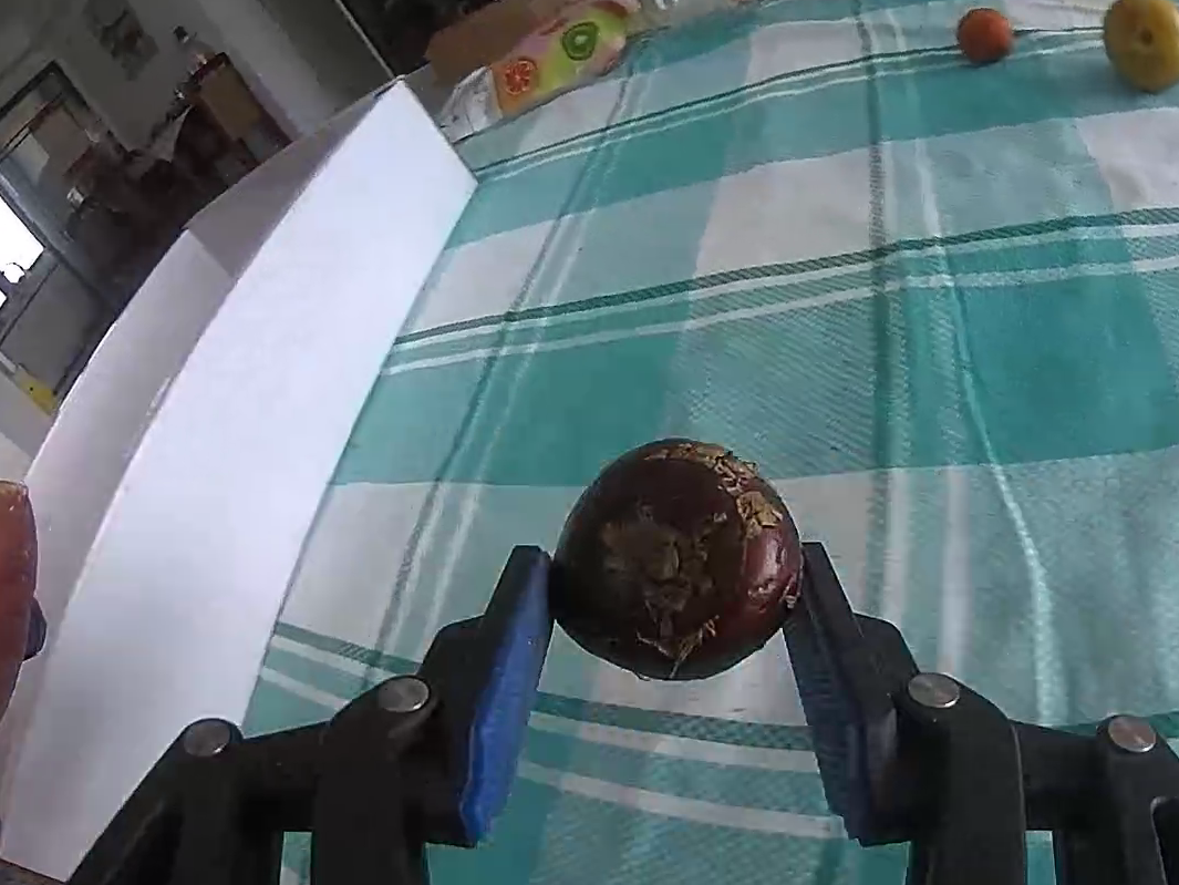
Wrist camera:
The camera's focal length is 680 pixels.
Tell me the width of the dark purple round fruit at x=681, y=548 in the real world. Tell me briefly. Looks like 1.5 in.
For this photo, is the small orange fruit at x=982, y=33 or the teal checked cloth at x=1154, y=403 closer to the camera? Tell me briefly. The teal checked cloth is nearer the lens.
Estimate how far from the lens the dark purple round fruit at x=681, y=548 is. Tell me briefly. Roughly 4.1 in from the viewpoint.
